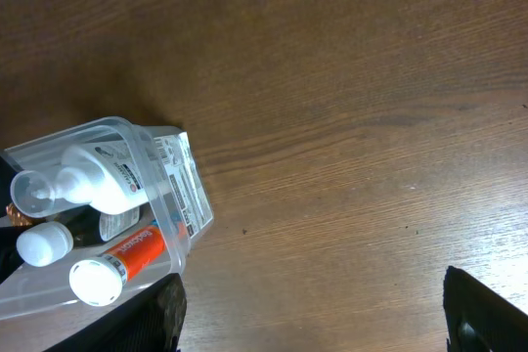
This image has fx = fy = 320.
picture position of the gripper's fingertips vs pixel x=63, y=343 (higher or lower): higher
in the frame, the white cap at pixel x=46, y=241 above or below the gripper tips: above
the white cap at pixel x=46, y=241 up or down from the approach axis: down
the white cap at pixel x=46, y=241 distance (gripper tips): 23.2 cm
